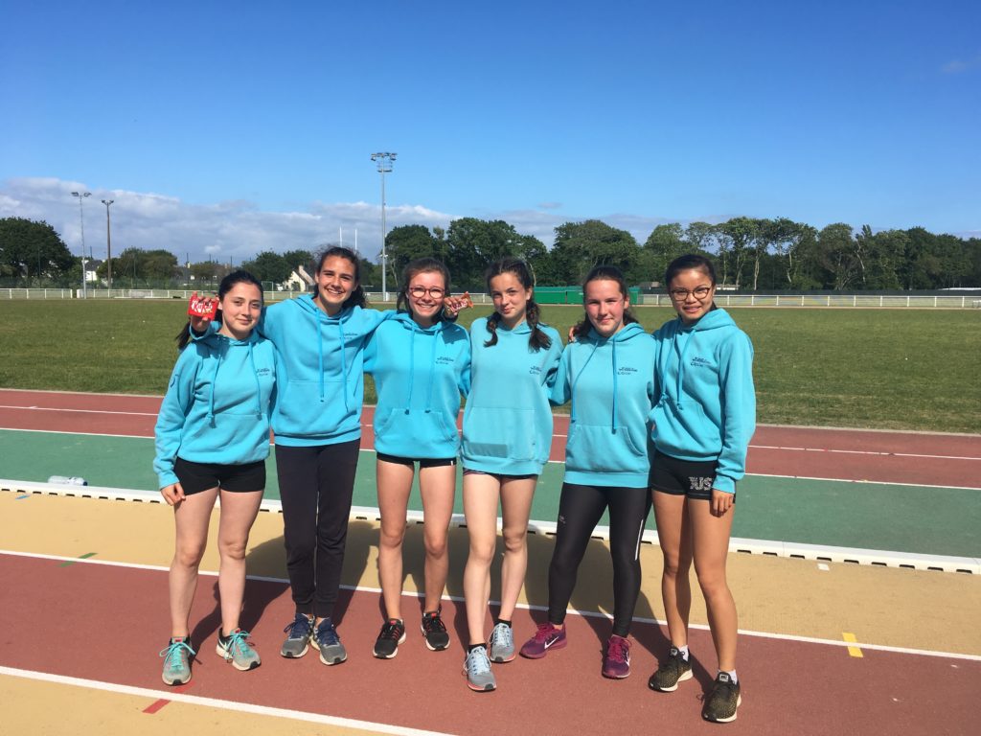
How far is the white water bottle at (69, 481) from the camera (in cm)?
637.5
